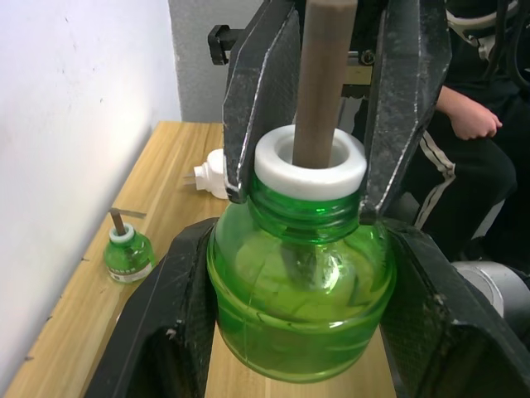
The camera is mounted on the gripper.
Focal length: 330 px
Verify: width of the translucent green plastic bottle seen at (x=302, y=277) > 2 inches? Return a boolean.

false

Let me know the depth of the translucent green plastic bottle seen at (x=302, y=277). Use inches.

around 2.6 inches

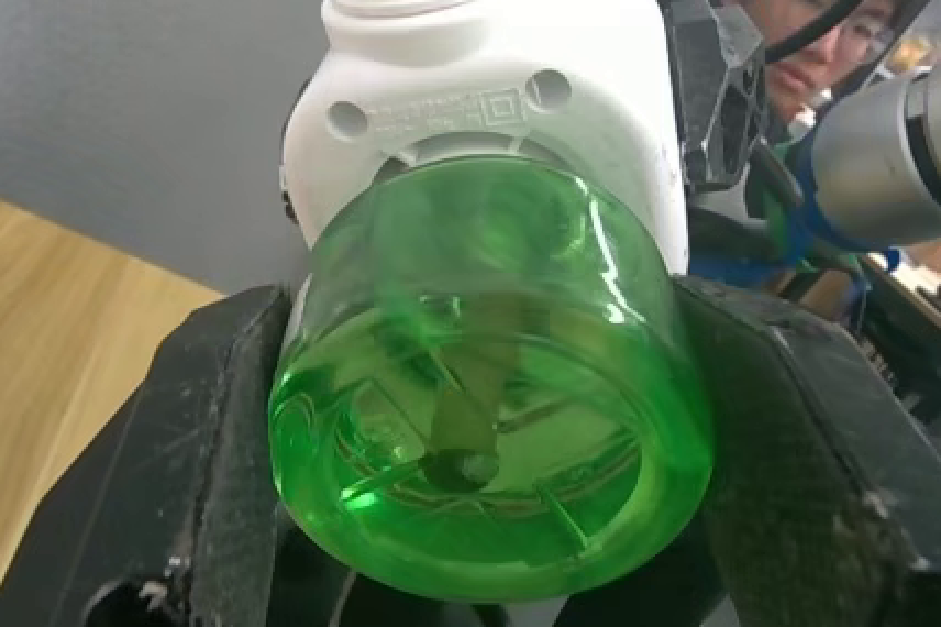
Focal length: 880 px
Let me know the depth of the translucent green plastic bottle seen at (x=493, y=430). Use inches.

around 3.4 inches

